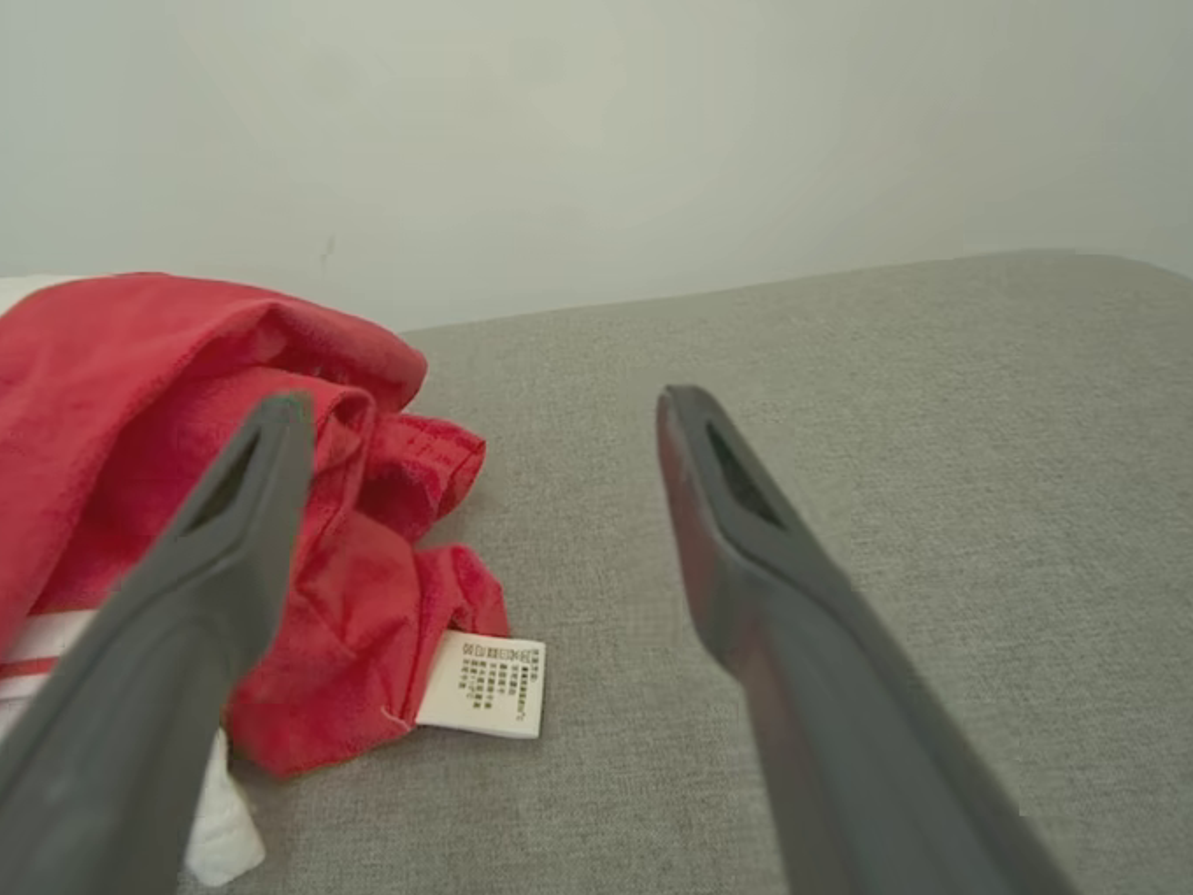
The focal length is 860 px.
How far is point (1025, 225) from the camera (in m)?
0.633
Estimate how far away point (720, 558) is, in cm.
8.5
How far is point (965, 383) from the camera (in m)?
0.355
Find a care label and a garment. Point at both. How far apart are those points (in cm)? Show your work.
Care label: pixel (486, 673), depth ~ 23.3 cm
Garment: pixel (42, 406), depth ~ 19.2 cm
Gap across the image ~ 12.3 cm
Depth gap = 23.3 - 19.2 = 4.1 cm
Straight-line distance = sqrt(gap across the image**2 + depth gap**2) = sqrt(12.3**2 + 4.1**2) = 13.0 cm
